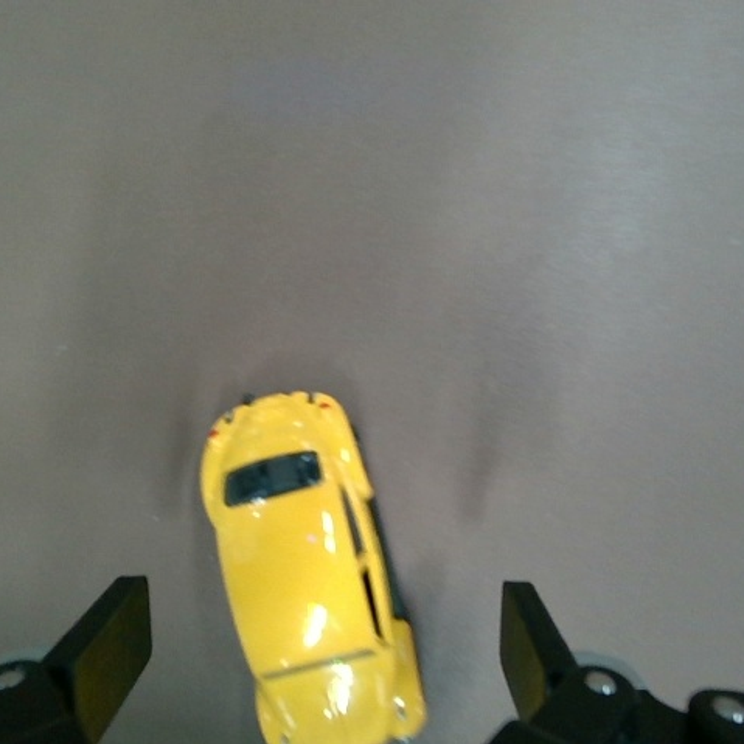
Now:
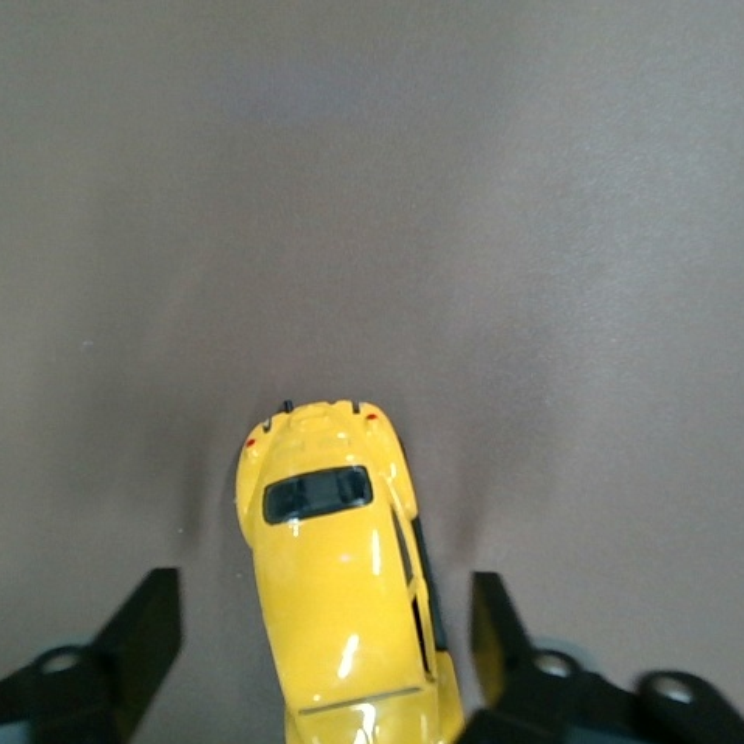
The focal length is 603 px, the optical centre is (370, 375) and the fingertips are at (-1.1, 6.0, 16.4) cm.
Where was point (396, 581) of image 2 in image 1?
[346, 555]
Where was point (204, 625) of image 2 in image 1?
[181, 601]
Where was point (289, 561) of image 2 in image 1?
[249, 540]
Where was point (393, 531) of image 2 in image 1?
[343, 510]
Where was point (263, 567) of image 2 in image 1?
[225, 547]
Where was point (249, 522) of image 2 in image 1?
[212, 506]
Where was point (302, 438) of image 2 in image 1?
[260, 428]
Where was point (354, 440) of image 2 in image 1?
[308, 428]
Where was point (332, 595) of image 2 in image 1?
[289, 570]
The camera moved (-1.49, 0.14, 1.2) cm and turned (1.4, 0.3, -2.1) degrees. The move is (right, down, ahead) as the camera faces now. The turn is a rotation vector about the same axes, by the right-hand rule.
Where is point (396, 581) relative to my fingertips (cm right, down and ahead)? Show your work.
Same point in image 1: (346, 555)
Lens distortion: small
With the camera's turn undone = (346, 555) rotated by (-1.4, -0.3, 2.1) degrees = (336, 570)
Disparity in x = 336 - 396 = -60 px
Pixels from centre = 336 - 370 = -34 px
Depth = (focal length × move right - pixels from centre × move ahead) / disparity = (603 × (-1.49) - (-34) × 1.2) / (-60) = (-898.47 - (-40.8)) / (-60) = -857.67 / (-60) = 14.3 cm
Right of the camera = (x - centre x) × depth / focal length = (396 - 370) × 14.3 / 603 = 0.6 cm
Down from the camera = (y - centre y) × depth / focal length = (581 - 375) × 14.3 / 603 = 4.9 cm
Offset = (right, down, depth) - fingertips = (0.6, 4.9, 14.3) - (-1.1, 6.0, 16.4) = (1.7, -1.1, -2.1) cm
Between the fingers? maybe
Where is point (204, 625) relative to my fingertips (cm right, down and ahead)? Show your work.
Same point in image 1: (181, 601)
Lens distortion: small
With the camera's turn undone = (181, 601) rotated by (-1.4, -0.3, 2.1) degrees = (167, 611)
Disparity in x = 167 - 204 = -37 px
Pixels from centre = 167 - 370 = -203 px
Depth = (focal length × move right - pixels from centre × move ahead) / disparity = (603 × (-1.49) - (-203) × 1.2) / (-37) = (-898.47 - (-243.6)) / (-37) = -654.87 / (-37) = 17.7 cm
Right of the camera = (x - centre x) × depth / focal length = (204 - 370) × 17.7 / 603 = -4.9 cm
Down from the camera = (y - centre y) × depth / focal length = (625 - 375) × 17.7 / 603 = 7.3 cm
Offset = (right, down, depth) - fingertips = (-4.9, 7.3, 17.7) - (-1.1, 6.0, 16.4) = (-3.8, 1.3, 1.3) cm
Between the fingers? maybe
